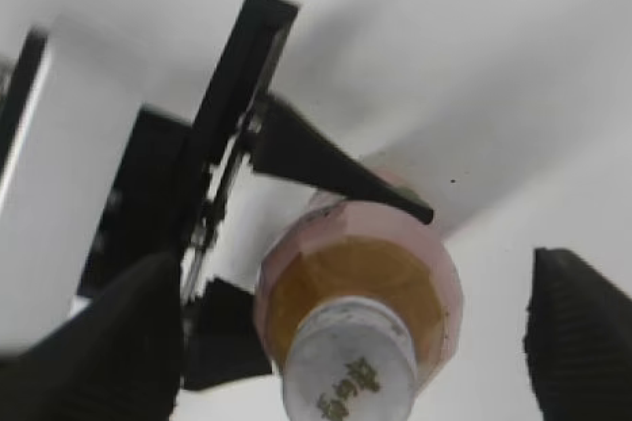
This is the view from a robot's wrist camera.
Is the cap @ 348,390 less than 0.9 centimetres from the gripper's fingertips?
nope

